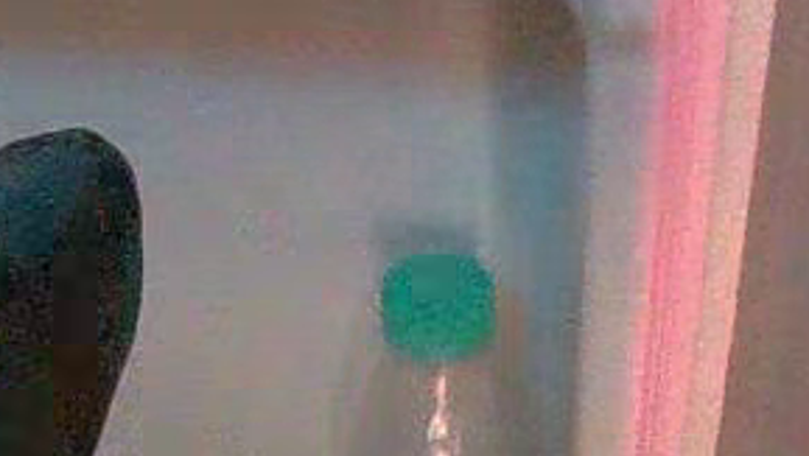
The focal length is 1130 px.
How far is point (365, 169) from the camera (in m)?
0.277
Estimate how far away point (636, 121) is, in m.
0.164
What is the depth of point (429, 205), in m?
0.278
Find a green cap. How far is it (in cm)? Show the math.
Pixel: (440, 317)
Opposite edges: (382, 306), (494, 306)
Apparent span = 494 - 382 = 112 px
Physical span: about 2.7 cm
Distance from the camera = focal length * physical span / apparent span = 1130 * 2.7 / 112 = 27.2 cm
